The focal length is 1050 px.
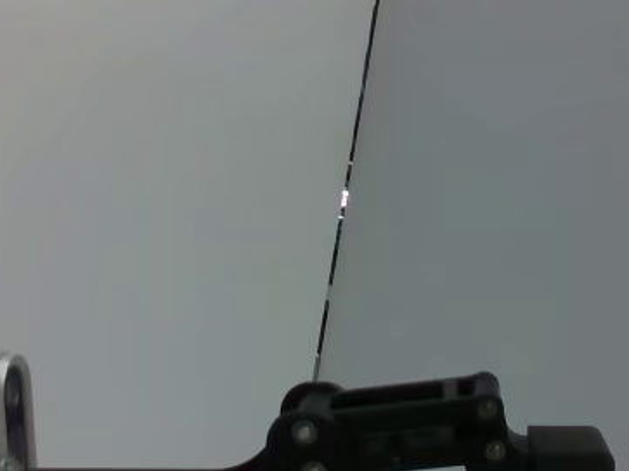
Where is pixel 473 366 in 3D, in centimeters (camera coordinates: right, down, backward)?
(10.9, 8.9, -70.9)

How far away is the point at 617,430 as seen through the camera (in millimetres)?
597

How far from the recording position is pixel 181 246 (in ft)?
2.643

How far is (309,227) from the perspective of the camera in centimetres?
86.4

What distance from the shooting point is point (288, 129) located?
33.69 inches

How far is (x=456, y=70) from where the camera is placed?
0.790 meters

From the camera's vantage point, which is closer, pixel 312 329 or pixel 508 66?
pixel 508 66

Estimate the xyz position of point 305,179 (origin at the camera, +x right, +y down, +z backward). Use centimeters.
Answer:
(-0.7, -4.6, -86.3)

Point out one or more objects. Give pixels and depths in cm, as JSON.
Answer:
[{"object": "plain white panelled wall", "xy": [129, 135], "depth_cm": 78.7}]

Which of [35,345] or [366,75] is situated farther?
[366,75]

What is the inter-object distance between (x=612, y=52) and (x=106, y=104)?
35.8 centimetres

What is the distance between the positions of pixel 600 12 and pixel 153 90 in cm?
32.7

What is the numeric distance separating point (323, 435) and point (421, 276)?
571 millimetres

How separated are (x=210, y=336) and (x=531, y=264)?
26.7 cm

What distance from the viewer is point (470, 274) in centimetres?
73.1

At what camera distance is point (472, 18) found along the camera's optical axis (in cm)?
78.8

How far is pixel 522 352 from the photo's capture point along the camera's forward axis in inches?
26.50
